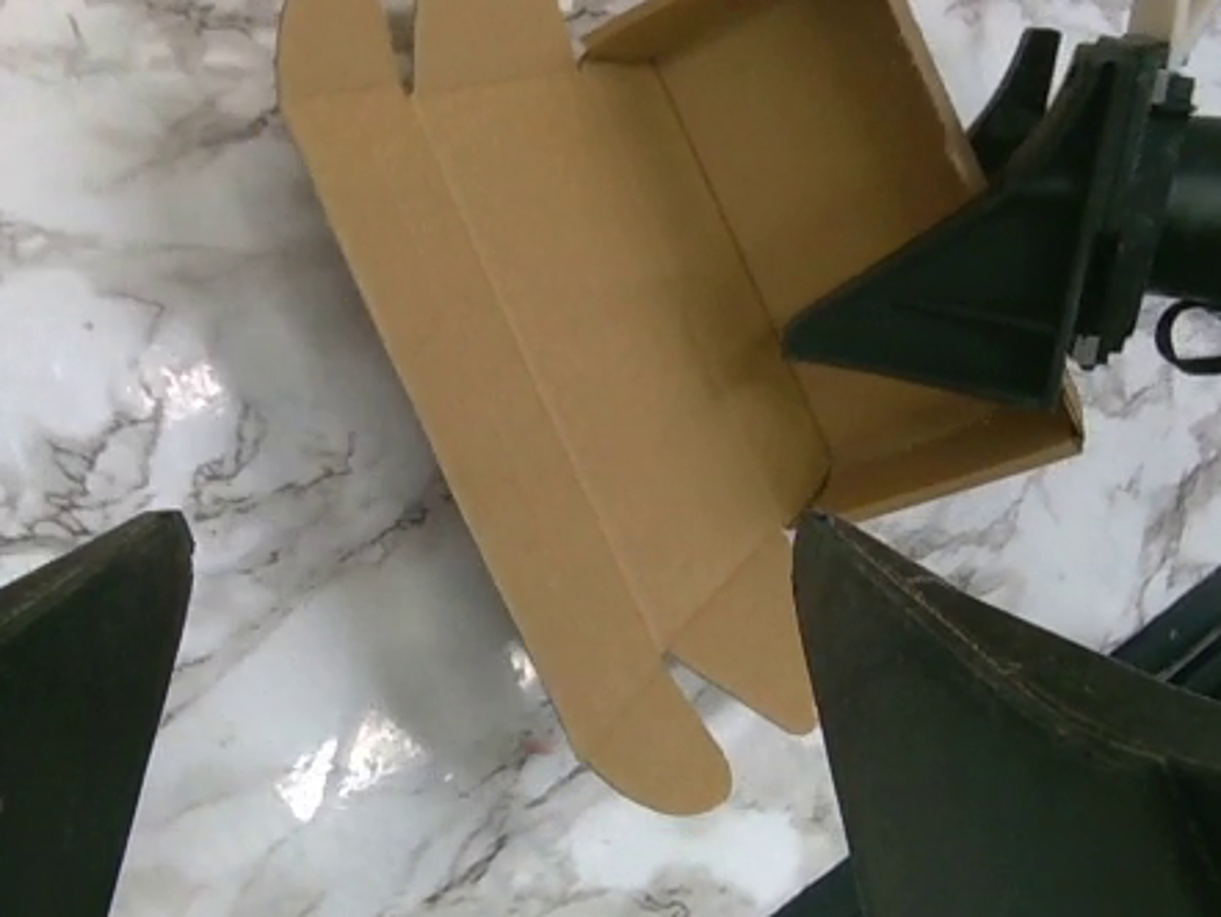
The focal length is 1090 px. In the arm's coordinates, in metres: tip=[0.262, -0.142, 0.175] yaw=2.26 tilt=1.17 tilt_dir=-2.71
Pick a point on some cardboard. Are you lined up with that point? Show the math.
Cardboard: at (584, 241)
Going straight down, the gripper lands at: (190, 591)
Error right in the picture ≈ 0.105 m
Error up in the picture ≈ 0.107 m
Picture right, in the arm's axes = (cos(yaw), sin(yaw)) = (cos(2.26), sin(2.26)) = (-0.636, 0.772)
Picture up, in the arm's axes = (-sin(yaw), cos(yaw)) = (-0.772, -0.636)
Move = error right · picture right + error up · picture up = 0.105 · (-0.636, 0.772) + 0.107 · (-0.772, -0.636) = (-0.149, 0.013) m
New position = tip + move = (0.262, -0.142) + (-0.149, 0.013) = (0.113, -0.129) m
Distance to move = √((-0.149)² + 0.013²) = 0.150 m
Lined up (within 0.02 m)? 0.150 ≥ 0.02, so no
